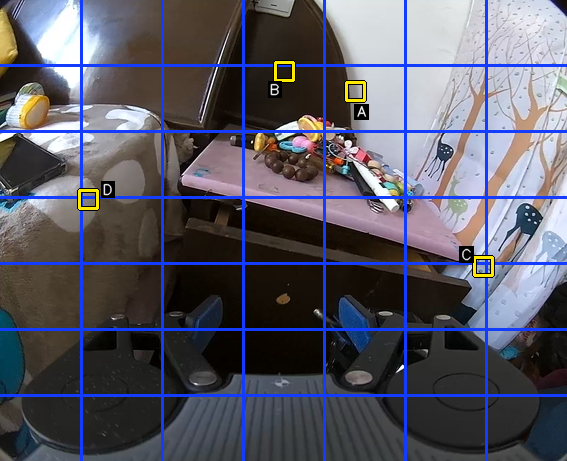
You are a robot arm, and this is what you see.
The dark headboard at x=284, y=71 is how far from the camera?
0.538 meters.
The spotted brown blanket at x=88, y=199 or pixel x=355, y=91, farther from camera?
Pixel x=355, y=91.
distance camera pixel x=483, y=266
0.389 meters.
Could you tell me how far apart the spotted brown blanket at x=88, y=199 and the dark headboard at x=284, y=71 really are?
0.522 meters.
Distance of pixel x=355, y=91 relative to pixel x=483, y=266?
0.510 meters.
